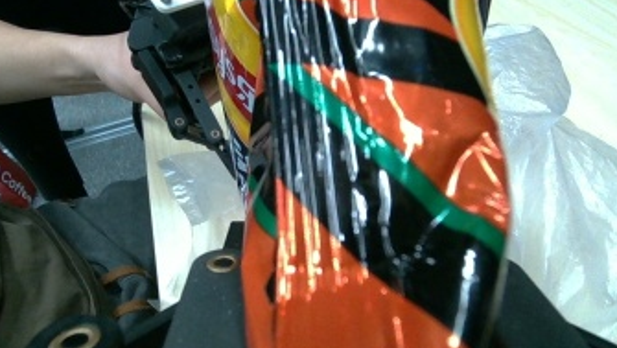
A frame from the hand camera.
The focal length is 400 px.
How far away does pixel x=603, y=324 sit from the point where this was shot (centimeters)?

Seen from the camera, pixel x=603, y=324 lies at a depth of 27.1 cm.

Checking: how far is pixel x=162, y=0 from my camera right now (centimeters)?

The camera's distance to pixel x=162, y=0 comes out to 21.2 cm.

Check which of pixel x=551, y=260 and pixel x=382, y=72 is farther from the camera.

Comparing how far pixel x=551, y=260 and pixel x=382, y=72 are from the camera, the farther is pixel x=551, y=260.

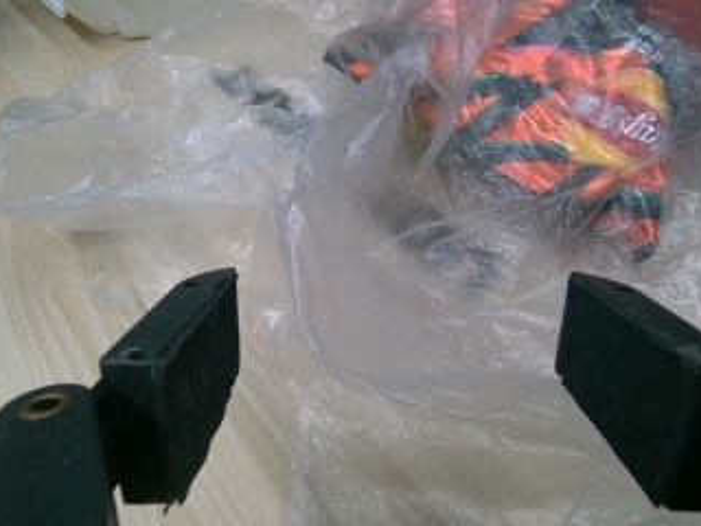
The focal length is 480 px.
How far away does pixel x=662, y=356 sit from the point where this was shot (centimeters)?

Seen from the camera, pixel x=662, y=356 lies at a depth of 7.1 cm.

Checking: how far is pixel x=213, y=338 from my camera right now (centimeters)?

The camera's distance to pixel x=213, y=338 comes out to 8.4 cm.

